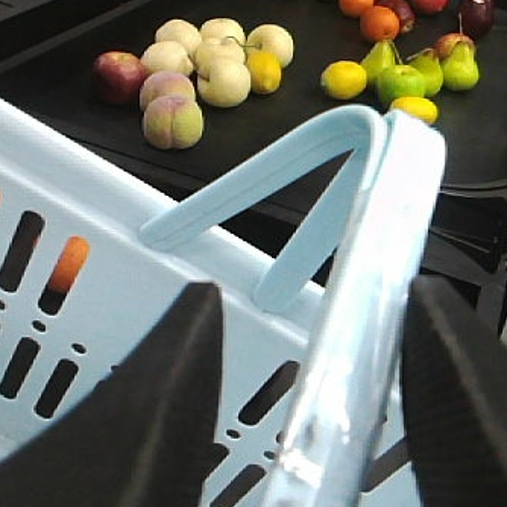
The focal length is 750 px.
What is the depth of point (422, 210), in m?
0.14
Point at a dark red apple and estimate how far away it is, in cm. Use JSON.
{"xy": [119, 75], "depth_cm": 105.3}
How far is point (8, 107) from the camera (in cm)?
26.1
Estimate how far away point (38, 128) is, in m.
0.25
